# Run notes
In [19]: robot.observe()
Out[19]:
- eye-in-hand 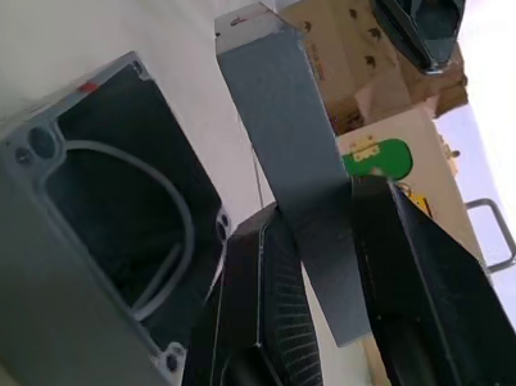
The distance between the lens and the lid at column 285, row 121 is 9.0 cm.
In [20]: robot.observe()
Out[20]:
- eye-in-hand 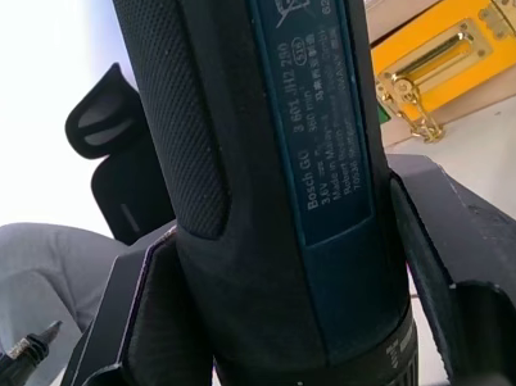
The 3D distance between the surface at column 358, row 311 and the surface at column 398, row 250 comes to 1.1 cm.
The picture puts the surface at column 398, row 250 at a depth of 7.8 cm.
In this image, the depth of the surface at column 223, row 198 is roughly 6.5 cm.
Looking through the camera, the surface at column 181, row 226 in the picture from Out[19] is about 16.6 cm away.
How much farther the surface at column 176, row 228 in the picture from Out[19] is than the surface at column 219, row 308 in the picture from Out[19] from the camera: 9.3 cm.
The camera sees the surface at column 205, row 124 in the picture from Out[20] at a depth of 6.1 cm.
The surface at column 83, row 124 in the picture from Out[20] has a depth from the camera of 100.8 cm.
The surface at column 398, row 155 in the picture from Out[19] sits 48.4 cm from the camera.
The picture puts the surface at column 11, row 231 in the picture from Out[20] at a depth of 93.7 cm.
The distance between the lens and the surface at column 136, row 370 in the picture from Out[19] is 11.8 cm.
